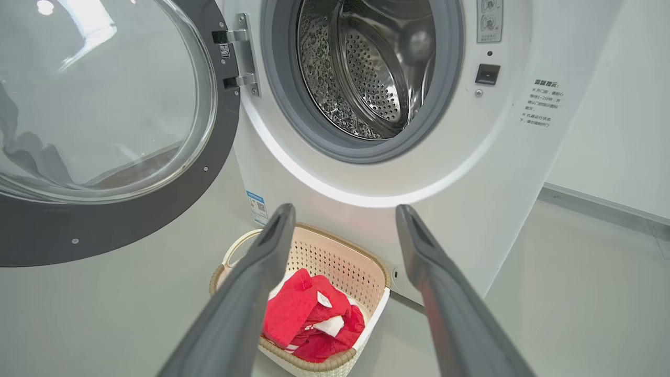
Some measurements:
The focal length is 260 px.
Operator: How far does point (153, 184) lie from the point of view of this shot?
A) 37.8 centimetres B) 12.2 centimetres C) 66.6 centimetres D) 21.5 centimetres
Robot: A
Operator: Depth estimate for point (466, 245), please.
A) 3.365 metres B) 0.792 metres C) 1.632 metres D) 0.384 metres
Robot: D
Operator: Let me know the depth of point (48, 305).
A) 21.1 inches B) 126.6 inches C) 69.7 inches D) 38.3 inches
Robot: A
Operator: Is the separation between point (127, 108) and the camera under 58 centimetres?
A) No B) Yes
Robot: B
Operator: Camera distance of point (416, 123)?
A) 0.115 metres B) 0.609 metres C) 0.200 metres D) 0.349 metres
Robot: D
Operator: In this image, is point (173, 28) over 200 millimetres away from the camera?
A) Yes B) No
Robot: A
